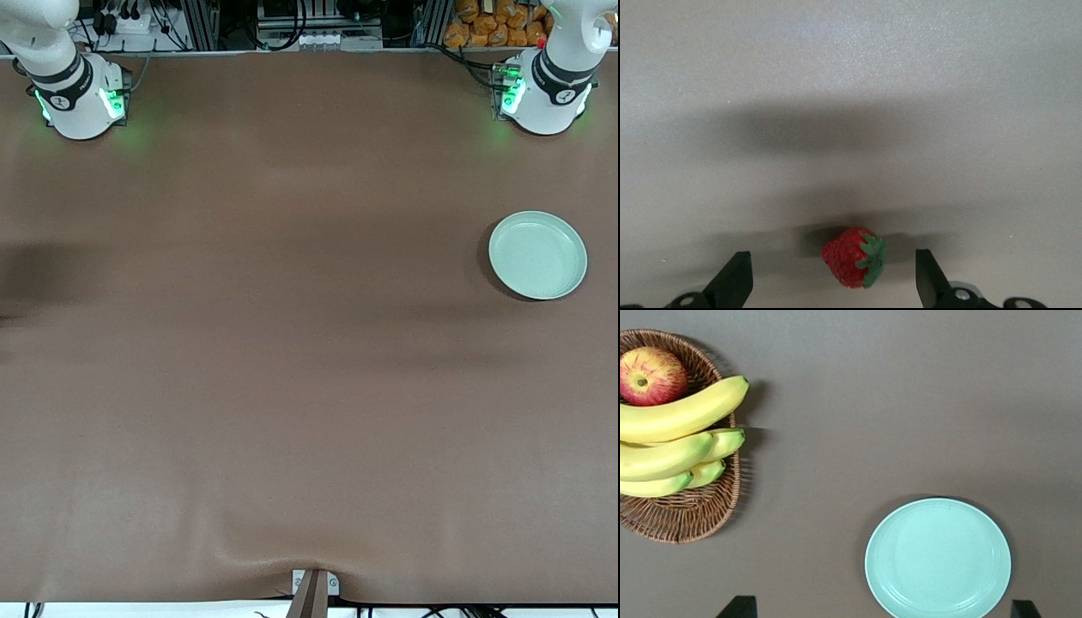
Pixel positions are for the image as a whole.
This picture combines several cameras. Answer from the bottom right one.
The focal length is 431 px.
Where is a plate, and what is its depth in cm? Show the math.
Pixel: (936, 564)
Edges: (889, 613), (987, 514)
Size in the image = √((987 - 889)² + (613 - 514)²) = 139 px
True size ≈ 20.2 cm
Distance from the camera = focal length × true size / size in the image = 431 × 20.2 / 139 = 62.6 cm
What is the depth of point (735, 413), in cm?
57.0
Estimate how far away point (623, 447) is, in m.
0.492
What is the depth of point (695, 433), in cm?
51.0
